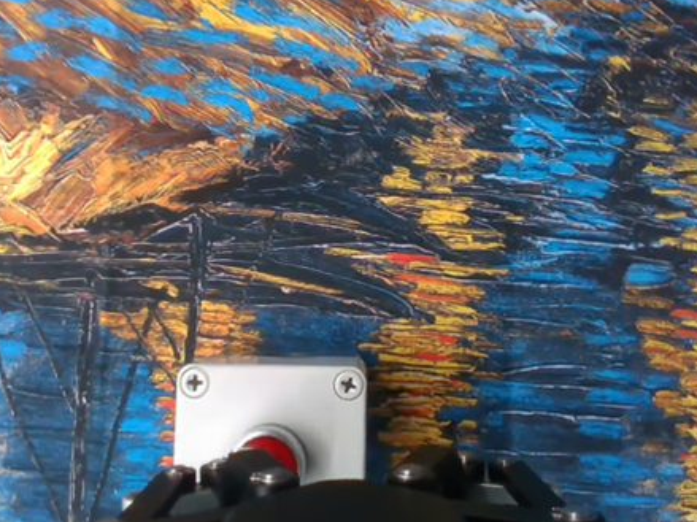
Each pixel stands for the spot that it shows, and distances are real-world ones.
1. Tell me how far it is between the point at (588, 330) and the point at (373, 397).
Approx. 4.1 inches
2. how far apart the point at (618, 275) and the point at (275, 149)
Approx. 6.7 inches
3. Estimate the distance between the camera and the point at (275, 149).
Approx. 13.4 inches
